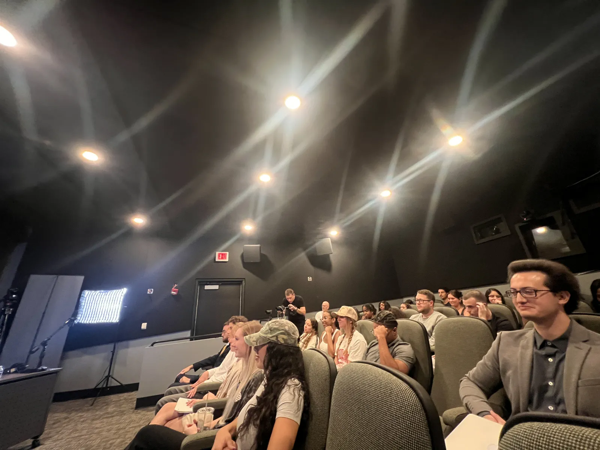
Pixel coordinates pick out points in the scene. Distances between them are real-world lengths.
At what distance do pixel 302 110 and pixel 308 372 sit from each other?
2.37 m

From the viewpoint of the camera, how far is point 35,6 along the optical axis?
1604 millimetres

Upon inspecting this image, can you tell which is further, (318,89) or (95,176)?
(95,176)

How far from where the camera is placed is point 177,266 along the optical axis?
5770 millimetres

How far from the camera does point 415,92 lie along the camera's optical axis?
2408 mm

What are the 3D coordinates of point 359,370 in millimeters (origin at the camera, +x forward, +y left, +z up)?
(874, -218, -539)

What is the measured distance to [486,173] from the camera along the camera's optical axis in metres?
3.97

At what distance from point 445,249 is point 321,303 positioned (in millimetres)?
3520

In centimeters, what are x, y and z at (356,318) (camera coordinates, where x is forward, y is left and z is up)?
(259, -62, -103)

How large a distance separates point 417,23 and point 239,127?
6.13 feet

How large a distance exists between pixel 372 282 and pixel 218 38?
6866mm

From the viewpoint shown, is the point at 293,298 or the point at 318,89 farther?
the point at 293,298

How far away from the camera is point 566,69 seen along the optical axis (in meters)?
2.28

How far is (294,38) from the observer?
6.15 feet

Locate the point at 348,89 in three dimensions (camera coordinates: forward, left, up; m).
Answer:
(2.32, -0.47, 1.33)

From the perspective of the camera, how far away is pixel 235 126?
2678 mm

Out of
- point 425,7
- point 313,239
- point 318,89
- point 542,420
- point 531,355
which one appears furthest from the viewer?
point 313,239

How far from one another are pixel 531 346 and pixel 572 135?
11.8 ft

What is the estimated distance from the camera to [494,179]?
4.15 m

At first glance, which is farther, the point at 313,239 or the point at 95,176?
the point at 313,239

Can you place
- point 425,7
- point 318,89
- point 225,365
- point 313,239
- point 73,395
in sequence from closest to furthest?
point 425,7, point 318,89, point 225,365, point 73,395, point 313,239

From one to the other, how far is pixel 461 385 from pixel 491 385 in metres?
0.14

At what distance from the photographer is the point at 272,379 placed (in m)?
1.32
